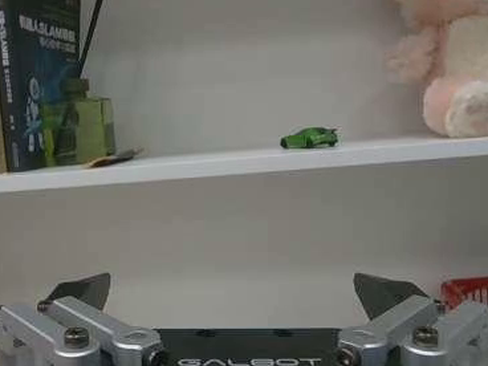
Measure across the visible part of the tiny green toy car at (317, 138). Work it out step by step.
Physical size ≈ 7.2 cm
Edge pixels: (281, 138), (338, 138)
Size in pixels = 338 - 281 = 57 px
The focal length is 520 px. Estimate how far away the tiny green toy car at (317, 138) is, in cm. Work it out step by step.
Depth = focal length × physical size / size in pixels = 520 × 7.2 / 57 = 65.7 cm
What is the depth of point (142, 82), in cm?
82.7
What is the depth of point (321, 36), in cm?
79.4
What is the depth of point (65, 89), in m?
0.715
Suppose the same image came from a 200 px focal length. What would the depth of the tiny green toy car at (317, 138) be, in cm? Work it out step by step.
Depth = focal length × physical size / size in pixels = 200 × 7.2 / 57 = 25.3 cm
